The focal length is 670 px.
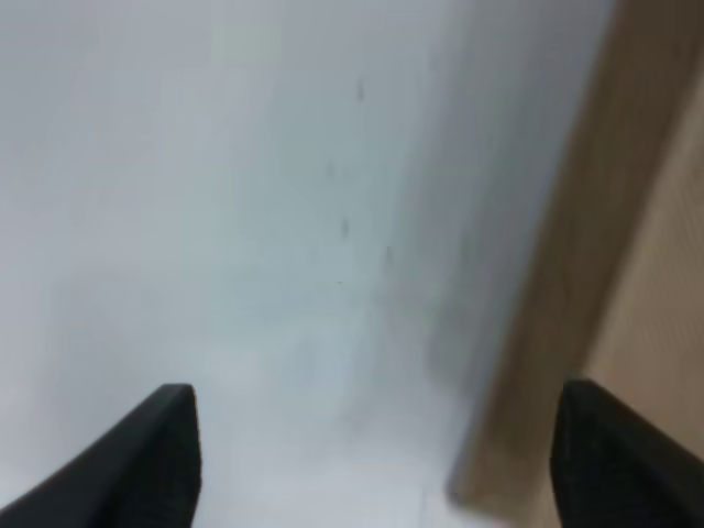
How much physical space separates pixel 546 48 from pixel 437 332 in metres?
0.13

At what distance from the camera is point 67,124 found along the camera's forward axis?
0.901ft

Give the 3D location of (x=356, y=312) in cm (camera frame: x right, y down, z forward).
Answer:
(0.3, 2.4, 29.9)

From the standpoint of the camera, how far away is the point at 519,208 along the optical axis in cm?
28.5

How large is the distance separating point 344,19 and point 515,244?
0.12m

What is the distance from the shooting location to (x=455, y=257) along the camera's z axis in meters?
0.29

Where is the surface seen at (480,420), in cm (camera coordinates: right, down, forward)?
(6.0, 7.5, 31.2)

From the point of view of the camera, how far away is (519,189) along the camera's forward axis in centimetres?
28.2

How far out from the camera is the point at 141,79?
10.61 inches

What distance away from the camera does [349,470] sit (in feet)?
1.05

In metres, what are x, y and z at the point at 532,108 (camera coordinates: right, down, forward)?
(0.074, -0.061, 0.272)

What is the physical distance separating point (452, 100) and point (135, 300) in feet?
0.53

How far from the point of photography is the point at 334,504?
1.072 ft

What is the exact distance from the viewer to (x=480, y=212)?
0.28 meters

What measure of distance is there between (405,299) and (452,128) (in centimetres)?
7.7

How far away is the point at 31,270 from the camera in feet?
0.96

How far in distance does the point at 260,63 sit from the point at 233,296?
0.328 ft

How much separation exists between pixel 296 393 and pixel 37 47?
0.18 m
